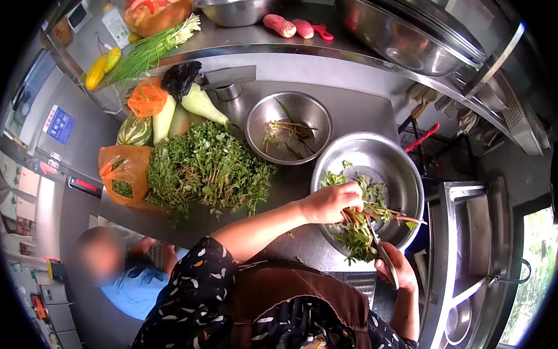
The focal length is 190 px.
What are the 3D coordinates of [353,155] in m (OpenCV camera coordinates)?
(0.264, -0.069, 0.621)

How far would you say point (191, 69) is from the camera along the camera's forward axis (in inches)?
23.40

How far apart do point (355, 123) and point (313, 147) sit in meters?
0.237

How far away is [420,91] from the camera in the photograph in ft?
1.763

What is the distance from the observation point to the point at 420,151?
680mm

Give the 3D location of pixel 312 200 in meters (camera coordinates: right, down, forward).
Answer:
(0.063, 0.048, 0.342)

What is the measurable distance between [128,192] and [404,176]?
977 mm

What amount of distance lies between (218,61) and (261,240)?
0.767 meters

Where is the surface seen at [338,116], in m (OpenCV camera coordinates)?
(0.247, -0.243, 0.721)

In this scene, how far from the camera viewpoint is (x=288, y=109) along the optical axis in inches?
25.81

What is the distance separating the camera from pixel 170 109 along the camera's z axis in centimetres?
68.1

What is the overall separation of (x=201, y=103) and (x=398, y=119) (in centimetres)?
97.0

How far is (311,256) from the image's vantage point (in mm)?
548

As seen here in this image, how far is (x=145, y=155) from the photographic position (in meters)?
0.548

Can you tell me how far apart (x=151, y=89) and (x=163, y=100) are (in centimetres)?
10.0

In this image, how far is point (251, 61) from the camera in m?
0.675

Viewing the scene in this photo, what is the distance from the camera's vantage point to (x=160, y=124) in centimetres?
63.9
